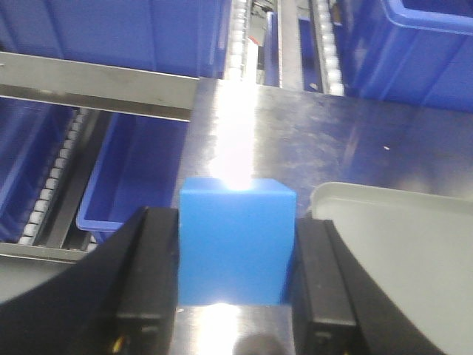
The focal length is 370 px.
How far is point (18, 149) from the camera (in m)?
1.08
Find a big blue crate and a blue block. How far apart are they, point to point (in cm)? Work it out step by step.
Big blue crate: pixel (406, 49), depth ≈ 48.3 cm
Blue block: pixel (237, 232), depth ≈ 10.5 cm
Offset in the image plane ≈ 28.4 cm
Depth offset = 48.3 − 10.5 = 37.8 cm
Distance = √(offset in the image plane² + depth offset²) = √(28.4² + 37.8²) = 47.3 cm
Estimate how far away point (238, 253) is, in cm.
10.7
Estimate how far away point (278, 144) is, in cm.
45.6
